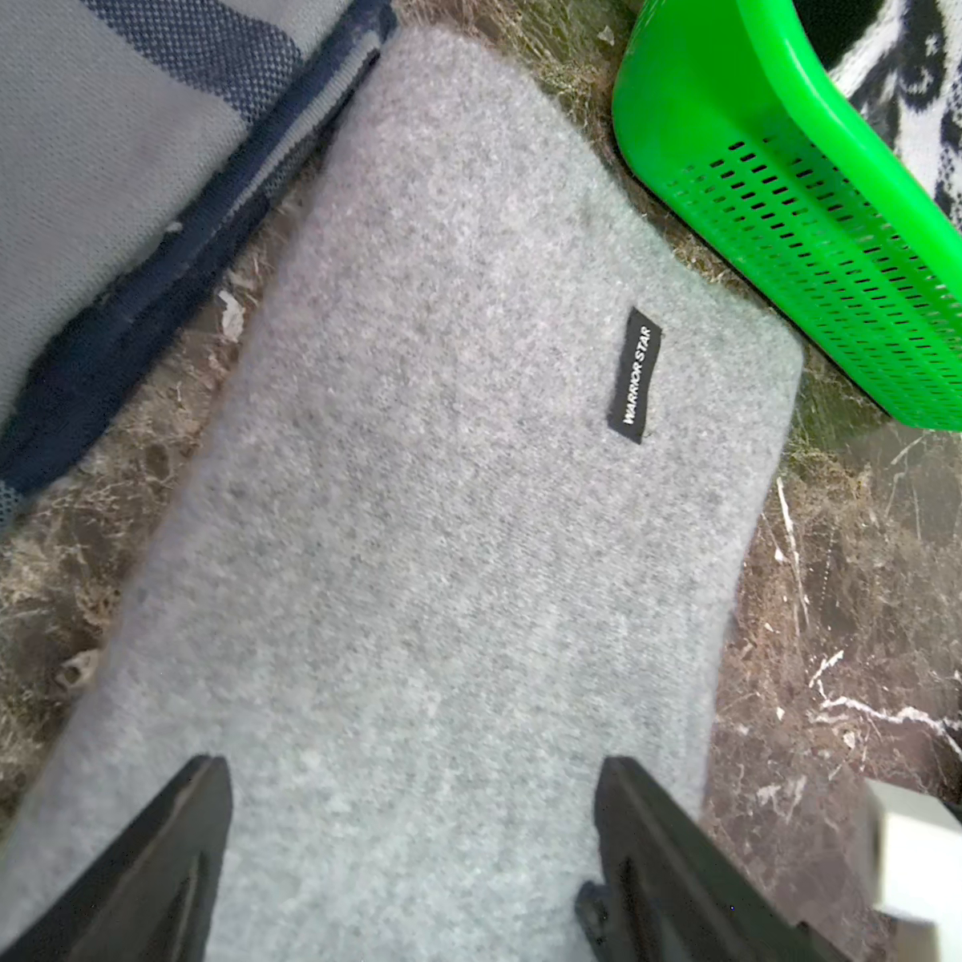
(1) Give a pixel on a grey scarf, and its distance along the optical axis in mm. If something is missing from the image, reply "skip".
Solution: column 450, row 501, 179 mm
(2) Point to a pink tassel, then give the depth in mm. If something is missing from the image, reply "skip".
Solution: skip
